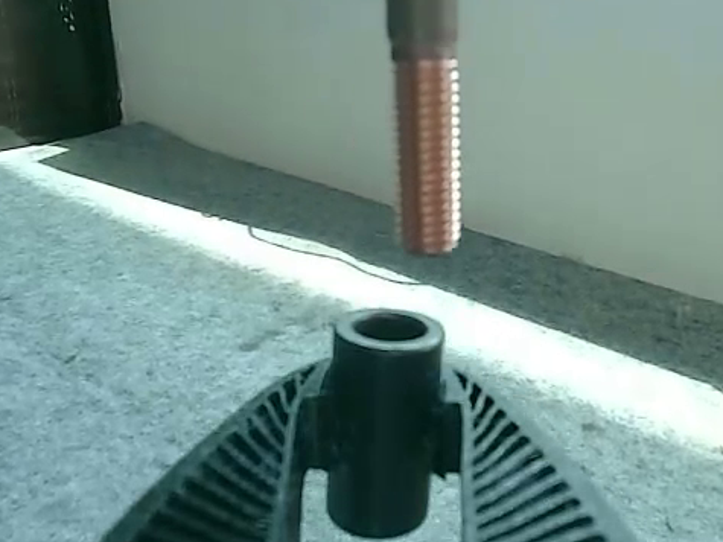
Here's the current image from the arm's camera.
Q1. In this image, which is closer: the sleeve located at (382, 484) or the point at (685, 314)?
A1. The sleeve located at (382, 484) is in front.

Q2. Range to the point at (329, 5)? Roughly is fine.
A2. 564 millimeters from the camera.

Q3. How much farther off is the point at (9, 174) than the point at (388, 448)? Roughly is fine.
A3. Looks like 525 millimeters.

